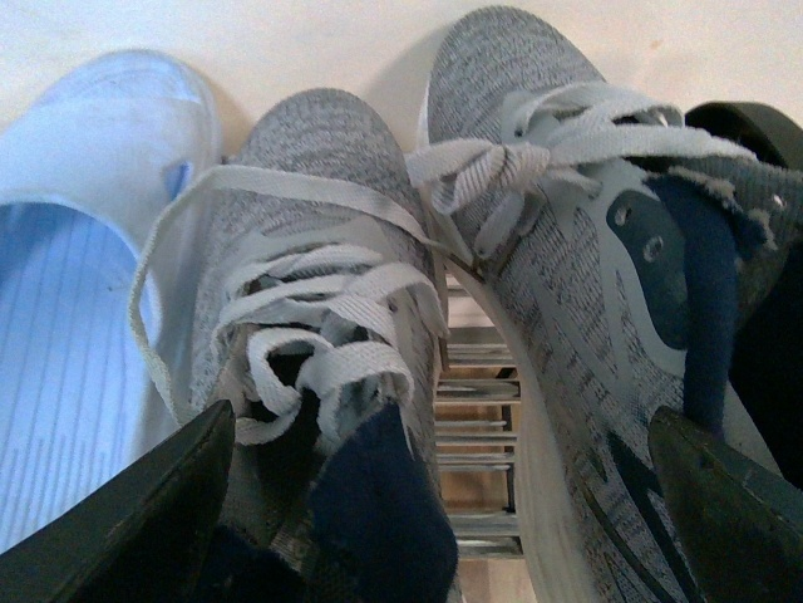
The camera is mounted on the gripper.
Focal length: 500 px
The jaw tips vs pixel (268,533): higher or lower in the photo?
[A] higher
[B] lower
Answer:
A
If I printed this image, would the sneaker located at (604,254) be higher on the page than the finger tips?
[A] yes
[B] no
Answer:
A
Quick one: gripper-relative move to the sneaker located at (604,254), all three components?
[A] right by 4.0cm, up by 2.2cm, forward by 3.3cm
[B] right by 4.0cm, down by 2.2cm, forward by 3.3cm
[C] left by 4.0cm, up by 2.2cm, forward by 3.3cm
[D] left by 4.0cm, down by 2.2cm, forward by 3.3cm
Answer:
A
